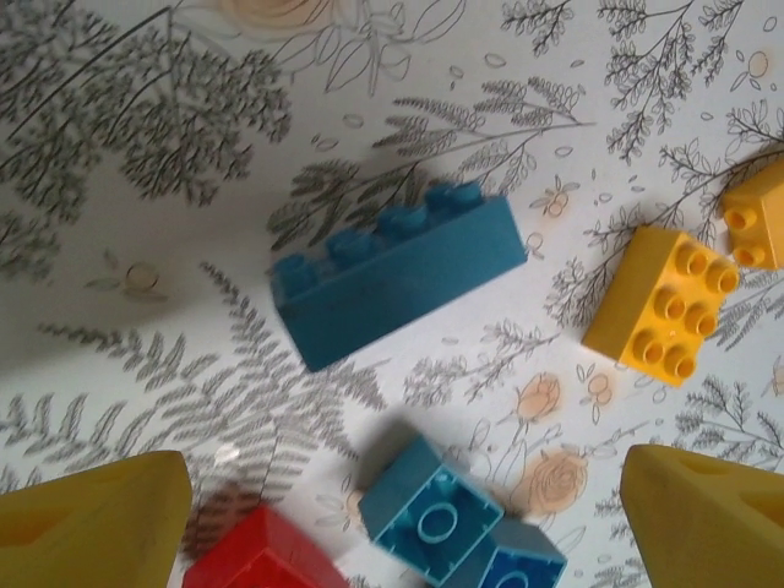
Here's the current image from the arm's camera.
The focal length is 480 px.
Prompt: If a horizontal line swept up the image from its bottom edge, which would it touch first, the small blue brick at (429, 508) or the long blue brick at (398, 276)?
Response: The small blue brick.

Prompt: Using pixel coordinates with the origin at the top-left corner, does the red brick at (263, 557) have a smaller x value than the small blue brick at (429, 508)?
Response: Yes.

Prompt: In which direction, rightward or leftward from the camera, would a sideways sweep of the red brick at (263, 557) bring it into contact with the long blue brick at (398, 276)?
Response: Rightward.

